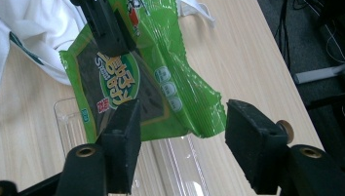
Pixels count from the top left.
> Depth of the point at (172, 128) from the viewer? Answer in a sentence.
That's 0.137 m.
> please estimate depth for the packet at (154, 77)
Tell me briefly.
Approximately 0.135 m.
> Depth to the point at (34, 144), please. Tell me briefly.
Around 0.290 m.
> Which one is more distant from the lens: the point at (40, 76) or the point at (295, 40)? Answer in a sentence.
The point at (295, 40) is the more distant one.
> What's the depth of the point at (268, 132) in this frame? Answer in a sentence.
I'd say 0.071 m.
> distance from camera to the point at (37, 111)? Answer in a sentence.
Its depth is about 0.303 m.
> What's the z-distance of the point at (68, 93) from the camera? Tell me briefly.
0.324 m.
